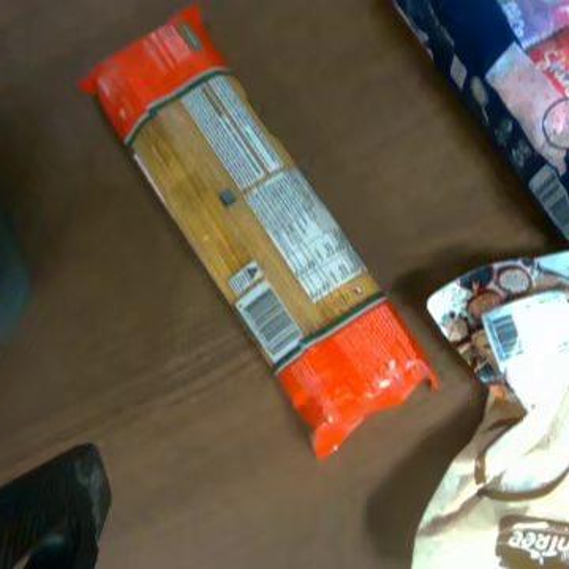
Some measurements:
Question: Is the packet at pixel x=269, y=244 left or right of the gripper, and by how much? (Unit: inches)
Answer: left 2.3 in

Question: Along the approach vector, what's the offset from the TCP to the packet at pixel x=269, y=244? (Unit: inches)
Answer: 8.7 in

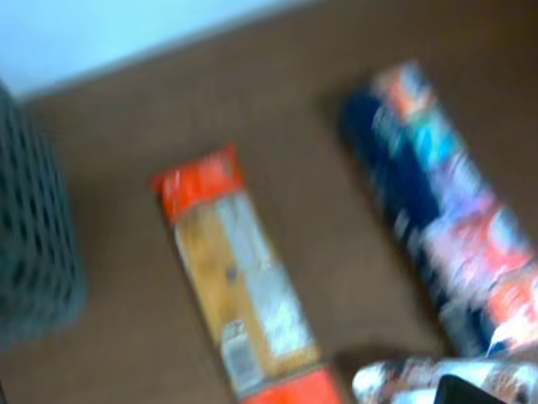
Question: Is the packet at pixel x=258, y=327 left or right of the gripper, and by how much? (Unit: inches)
Answer: right 1.2 in

Question: Along the approach vector, what's the offset from the TCP to the packet at pixel x=258, y=327? (Unit: inches)
Answer: 9.6 in

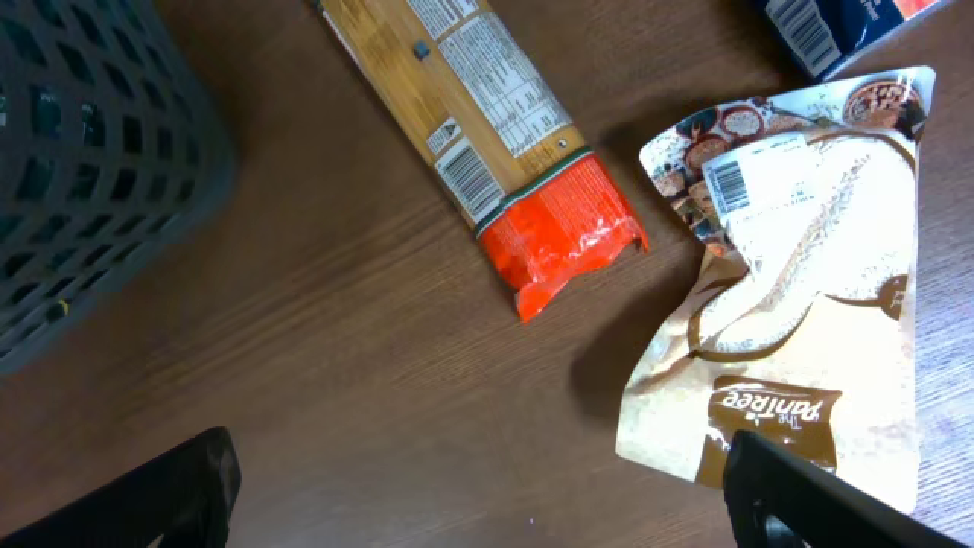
Question: Is the packet at pixel x=448, y=69 left or right of the gripper, and by how much? (Unit: inches)
Answer: left 0.8 in

Question: Along the approach vector, what's the offset from the TCP to the packet at pixel x=448, y=69? (Unit: inches)
Answer: 9.2 in

